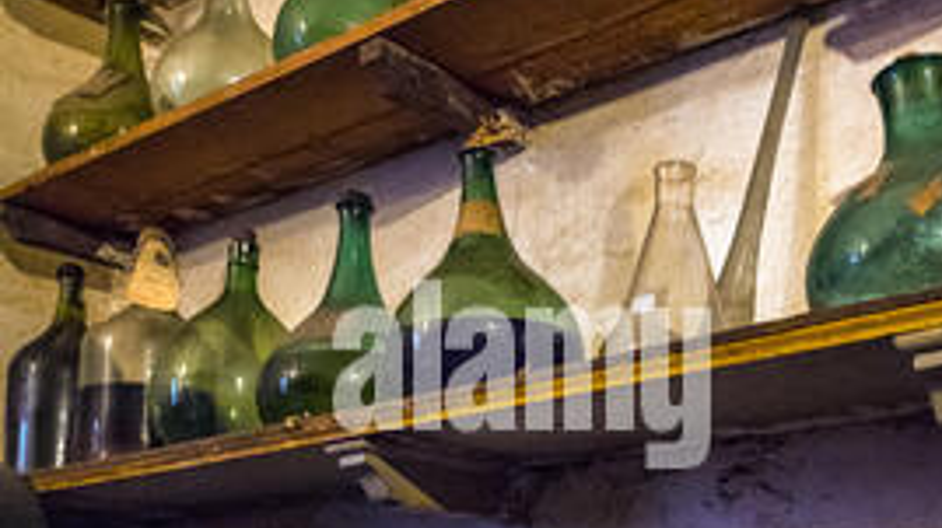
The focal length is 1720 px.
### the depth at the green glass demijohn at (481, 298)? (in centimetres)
205.9

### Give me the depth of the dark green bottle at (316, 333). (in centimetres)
224.7

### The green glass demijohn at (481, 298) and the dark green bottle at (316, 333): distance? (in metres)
0.291

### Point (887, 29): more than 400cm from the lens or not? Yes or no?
no

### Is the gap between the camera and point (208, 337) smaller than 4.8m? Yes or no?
yes

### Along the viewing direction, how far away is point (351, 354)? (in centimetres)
221.0

